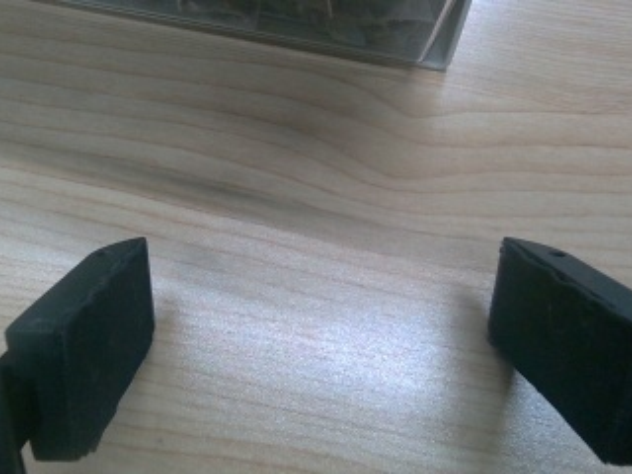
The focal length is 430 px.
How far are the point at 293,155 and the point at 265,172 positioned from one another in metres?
0.010

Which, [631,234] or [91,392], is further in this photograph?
[631,234]

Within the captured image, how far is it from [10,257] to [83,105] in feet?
0.178

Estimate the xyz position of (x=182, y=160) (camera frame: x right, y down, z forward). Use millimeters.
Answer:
(-39, -22, 123)

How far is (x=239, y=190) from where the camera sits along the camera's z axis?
0.119 m

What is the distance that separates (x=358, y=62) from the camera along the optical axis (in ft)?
0.479

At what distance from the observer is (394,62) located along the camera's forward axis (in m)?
0.141

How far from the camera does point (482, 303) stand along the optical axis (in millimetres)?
108

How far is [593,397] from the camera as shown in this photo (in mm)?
69

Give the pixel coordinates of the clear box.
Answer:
(360, 34)

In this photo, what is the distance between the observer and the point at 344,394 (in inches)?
3.75

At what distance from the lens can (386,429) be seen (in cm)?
9.2

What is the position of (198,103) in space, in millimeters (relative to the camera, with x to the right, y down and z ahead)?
(-37, -42, 134)

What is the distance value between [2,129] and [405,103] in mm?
126

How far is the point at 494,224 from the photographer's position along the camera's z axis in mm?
119

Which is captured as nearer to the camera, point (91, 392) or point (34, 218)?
point (91, 392)

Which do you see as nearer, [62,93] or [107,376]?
[107,376]

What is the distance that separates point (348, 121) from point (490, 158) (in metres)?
0.043
